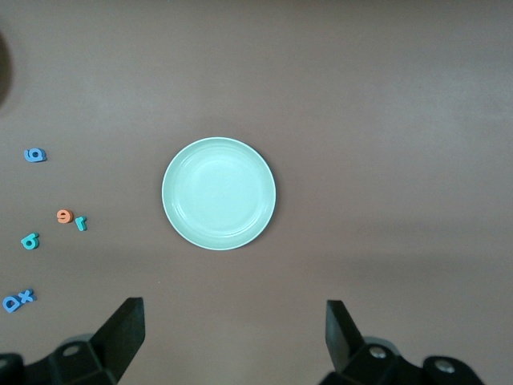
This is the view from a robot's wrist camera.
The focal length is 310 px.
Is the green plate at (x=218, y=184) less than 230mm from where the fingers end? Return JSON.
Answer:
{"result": false}
